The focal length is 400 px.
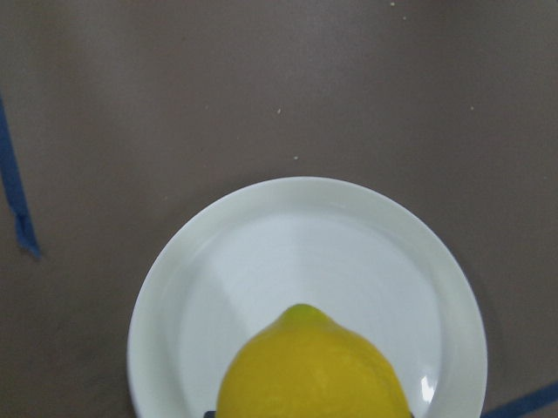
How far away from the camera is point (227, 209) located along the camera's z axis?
22.3cm

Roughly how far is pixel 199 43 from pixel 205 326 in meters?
0.176

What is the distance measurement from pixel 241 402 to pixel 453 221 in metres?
0.171

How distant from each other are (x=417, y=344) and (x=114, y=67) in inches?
9.61

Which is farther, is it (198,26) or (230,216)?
(198,26)

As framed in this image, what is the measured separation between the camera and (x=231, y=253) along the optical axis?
8.90 inches

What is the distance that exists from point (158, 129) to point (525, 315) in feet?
0.809

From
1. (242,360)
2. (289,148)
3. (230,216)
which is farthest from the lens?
(289,148)

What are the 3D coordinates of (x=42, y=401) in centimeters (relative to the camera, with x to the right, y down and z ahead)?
(-12.2, 9.8, 20.7)

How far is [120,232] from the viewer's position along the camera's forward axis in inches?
9.02

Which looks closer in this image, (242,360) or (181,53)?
(242,360)

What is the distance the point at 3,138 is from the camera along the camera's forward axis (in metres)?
0.236

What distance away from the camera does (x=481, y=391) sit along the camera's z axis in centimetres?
21.6

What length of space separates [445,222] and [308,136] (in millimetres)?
100

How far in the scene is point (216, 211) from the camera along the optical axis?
0.221 meters

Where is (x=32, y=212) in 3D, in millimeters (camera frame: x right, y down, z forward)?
(-139, 1, 227)

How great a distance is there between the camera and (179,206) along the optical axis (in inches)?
9.27

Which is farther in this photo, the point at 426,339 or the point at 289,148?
the point at 289,148

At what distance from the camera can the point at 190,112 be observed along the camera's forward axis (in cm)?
24.9

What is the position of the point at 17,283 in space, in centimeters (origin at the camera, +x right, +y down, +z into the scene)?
(-14.1, 3.9, 21.8)

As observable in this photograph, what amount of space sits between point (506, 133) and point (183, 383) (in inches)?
9.84

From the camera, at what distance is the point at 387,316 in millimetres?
228

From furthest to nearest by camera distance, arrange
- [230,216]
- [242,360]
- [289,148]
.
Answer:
[289,148]
[230,216]
[242,360]
